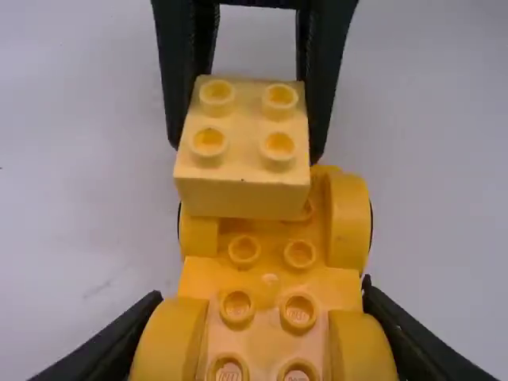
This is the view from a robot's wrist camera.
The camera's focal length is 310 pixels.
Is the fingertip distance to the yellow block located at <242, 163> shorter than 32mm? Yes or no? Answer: no
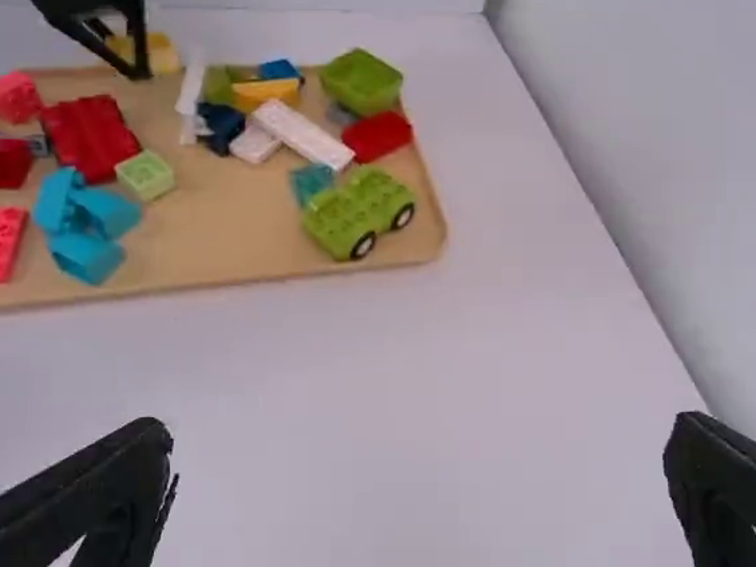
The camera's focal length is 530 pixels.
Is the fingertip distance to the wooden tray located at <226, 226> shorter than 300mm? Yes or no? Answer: no
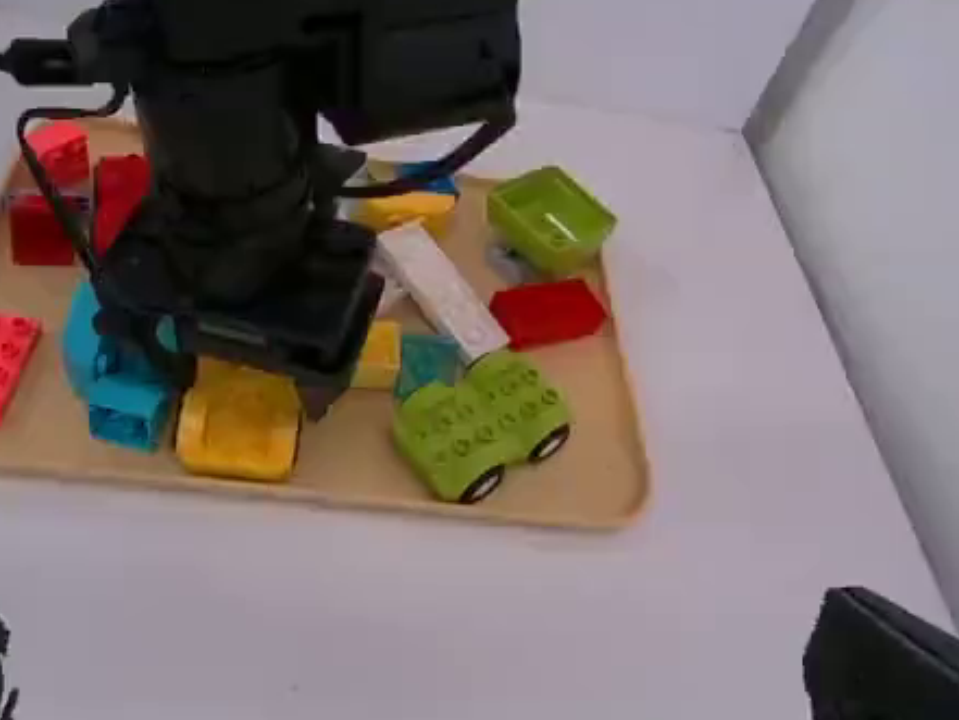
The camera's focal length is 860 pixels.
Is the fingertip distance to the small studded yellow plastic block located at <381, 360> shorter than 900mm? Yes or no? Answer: yes
